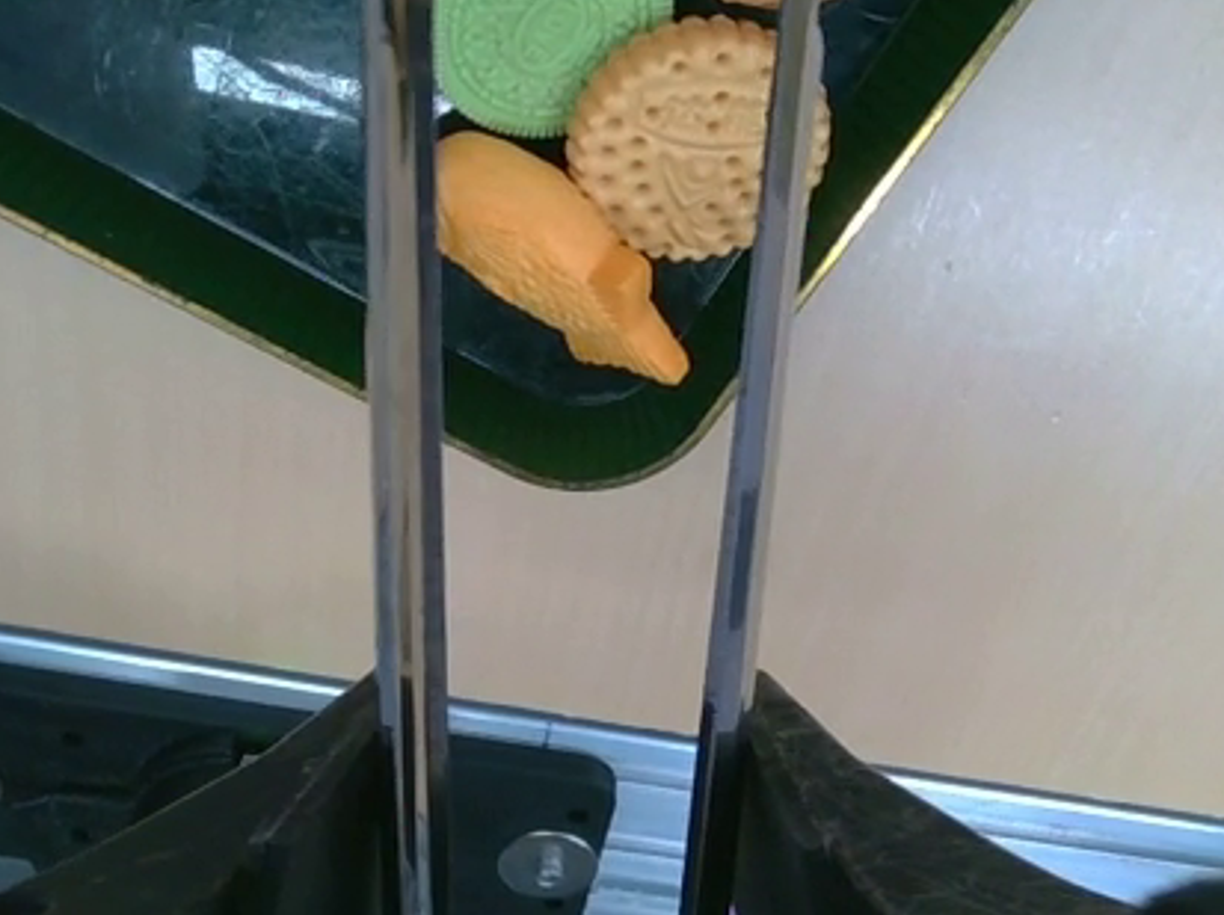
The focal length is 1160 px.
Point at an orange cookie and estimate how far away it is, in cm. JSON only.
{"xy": [523, 229], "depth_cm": 20.7}
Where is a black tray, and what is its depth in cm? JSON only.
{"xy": [81, 16], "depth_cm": 21.5}
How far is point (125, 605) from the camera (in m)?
0.299
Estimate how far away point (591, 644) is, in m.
0.305
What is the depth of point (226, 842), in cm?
8.8
